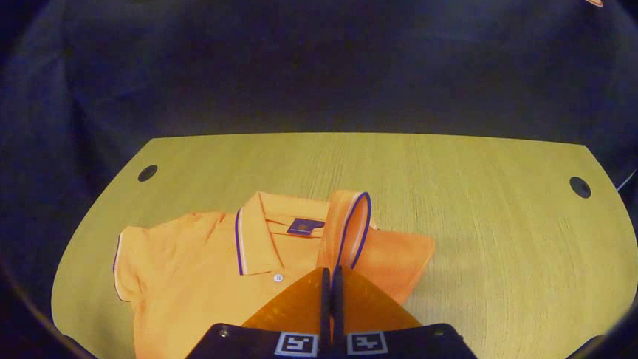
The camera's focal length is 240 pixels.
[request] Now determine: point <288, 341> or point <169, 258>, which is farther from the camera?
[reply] Point <169, 258>
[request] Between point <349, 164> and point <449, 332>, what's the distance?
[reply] 31.3 centimetres
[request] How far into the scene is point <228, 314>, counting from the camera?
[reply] 19.5 centimetres
